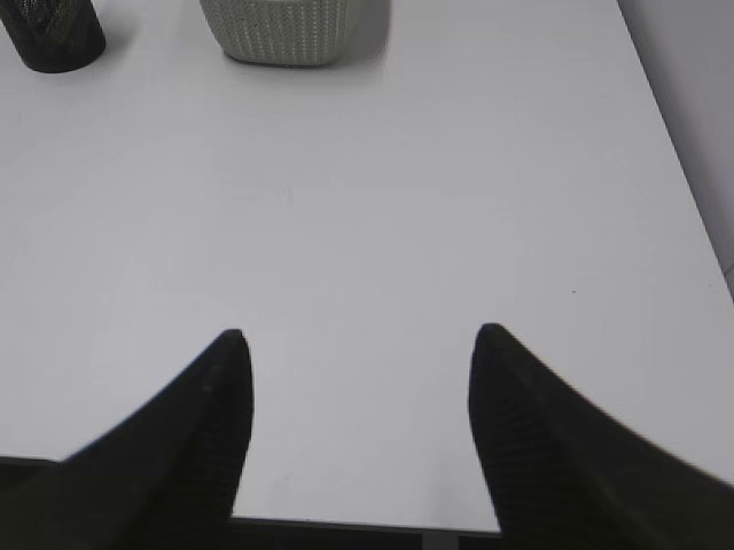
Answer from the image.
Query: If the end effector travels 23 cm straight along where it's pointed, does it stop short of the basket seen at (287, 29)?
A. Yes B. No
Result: A.
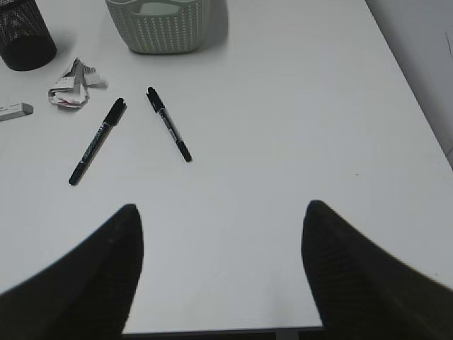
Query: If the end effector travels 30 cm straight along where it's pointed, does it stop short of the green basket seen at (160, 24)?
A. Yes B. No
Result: A.
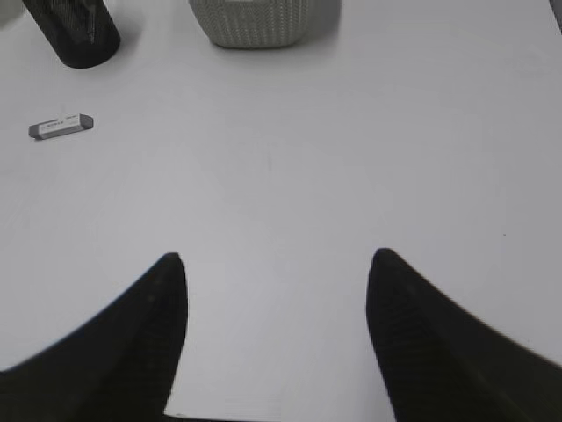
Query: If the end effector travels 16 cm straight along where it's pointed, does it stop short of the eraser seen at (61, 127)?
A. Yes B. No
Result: A.
